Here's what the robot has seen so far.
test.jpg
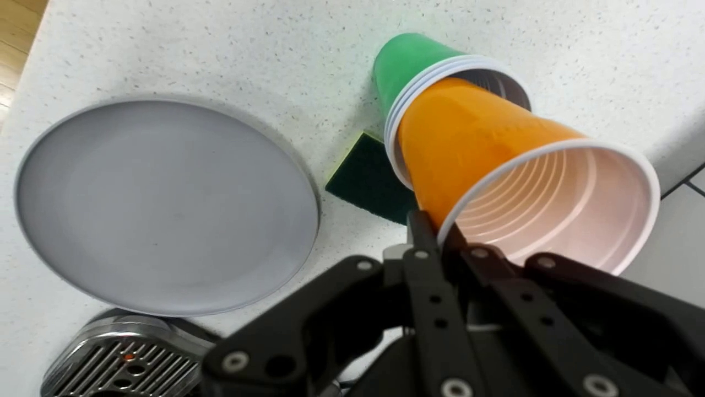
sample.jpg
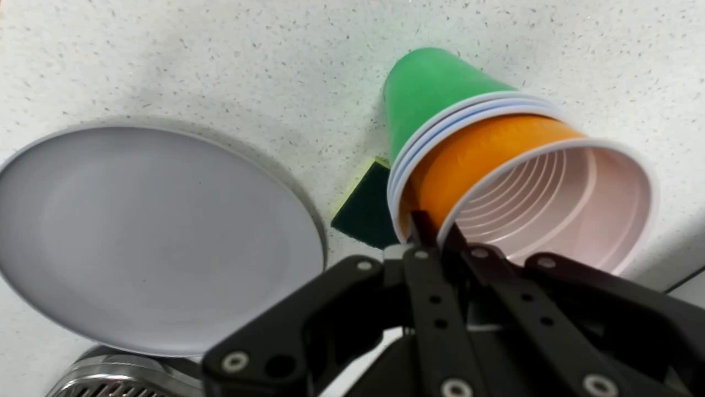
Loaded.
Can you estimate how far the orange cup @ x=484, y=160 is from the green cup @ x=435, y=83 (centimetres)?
7.4 cm

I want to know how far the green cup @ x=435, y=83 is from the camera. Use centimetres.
20.0 cm

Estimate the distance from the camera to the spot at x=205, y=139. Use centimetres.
28.7 cm

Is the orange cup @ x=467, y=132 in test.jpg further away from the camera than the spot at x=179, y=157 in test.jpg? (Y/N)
N

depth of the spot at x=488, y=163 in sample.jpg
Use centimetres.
13.9 cm

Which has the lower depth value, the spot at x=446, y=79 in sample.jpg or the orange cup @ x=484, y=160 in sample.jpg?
the orange cup @ x=484, y=160 in sample.jpg

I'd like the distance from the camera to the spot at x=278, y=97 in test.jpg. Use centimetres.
35.1 cm

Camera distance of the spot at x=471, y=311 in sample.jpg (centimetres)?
12.7 cm

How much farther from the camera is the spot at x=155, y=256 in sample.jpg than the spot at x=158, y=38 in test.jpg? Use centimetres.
5.0 cm

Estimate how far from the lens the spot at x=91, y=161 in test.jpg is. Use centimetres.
35.1 cm

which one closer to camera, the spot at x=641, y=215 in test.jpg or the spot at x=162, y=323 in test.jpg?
the spot at x=641, y=215 in test.jpg

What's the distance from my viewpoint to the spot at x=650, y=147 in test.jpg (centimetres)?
45.0 cm

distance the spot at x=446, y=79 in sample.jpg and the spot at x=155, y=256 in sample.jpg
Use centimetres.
29.4 cm

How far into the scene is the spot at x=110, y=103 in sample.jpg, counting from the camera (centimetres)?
27.9 cm

